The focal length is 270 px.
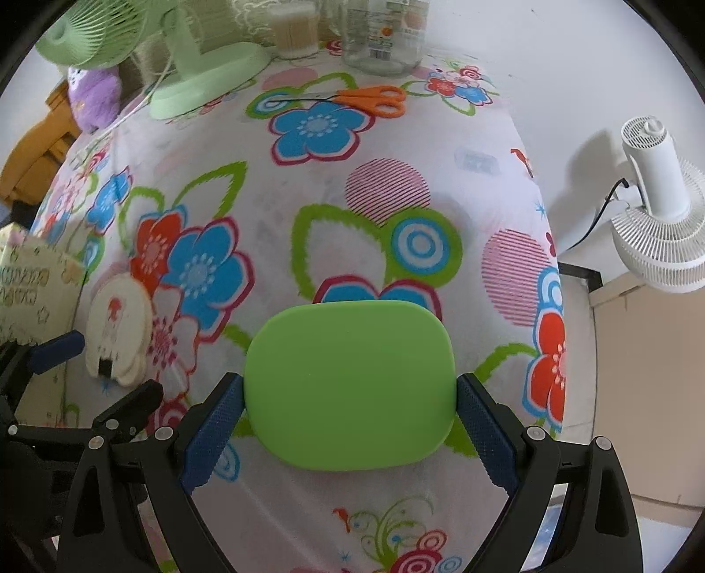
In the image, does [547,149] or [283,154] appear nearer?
[283,154]

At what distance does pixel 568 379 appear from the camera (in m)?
0.799

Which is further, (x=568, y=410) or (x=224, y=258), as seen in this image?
(x=568, y=410)

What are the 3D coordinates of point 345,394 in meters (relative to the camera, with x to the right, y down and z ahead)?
(-0.002, 0.037, 0.105)

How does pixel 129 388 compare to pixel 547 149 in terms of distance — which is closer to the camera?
pixel 129 388

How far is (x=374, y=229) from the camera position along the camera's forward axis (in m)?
0.153

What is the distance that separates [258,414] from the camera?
0.104 m

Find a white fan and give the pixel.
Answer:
(657, 220)

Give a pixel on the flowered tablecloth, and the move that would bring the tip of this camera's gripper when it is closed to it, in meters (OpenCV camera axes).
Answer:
(396, 247), offset (0.025, -0.067, 0.021)

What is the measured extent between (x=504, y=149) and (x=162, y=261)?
0.277m

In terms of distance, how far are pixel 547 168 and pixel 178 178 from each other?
0.641 metres

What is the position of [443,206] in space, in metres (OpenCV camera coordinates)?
(0.059, -0.060, 0.157)

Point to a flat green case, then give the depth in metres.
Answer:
(348,387), 0.106 metres

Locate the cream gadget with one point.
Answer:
(116, 326)

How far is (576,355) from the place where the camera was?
81.9cm

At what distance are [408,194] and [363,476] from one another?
16.5 centimetres

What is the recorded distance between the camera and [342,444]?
0.331 ft

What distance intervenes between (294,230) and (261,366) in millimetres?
83

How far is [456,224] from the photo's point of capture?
154 millimetres

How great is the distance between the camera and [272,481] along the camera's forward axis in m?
0.117

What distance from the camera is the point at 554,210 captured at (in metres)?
0.536
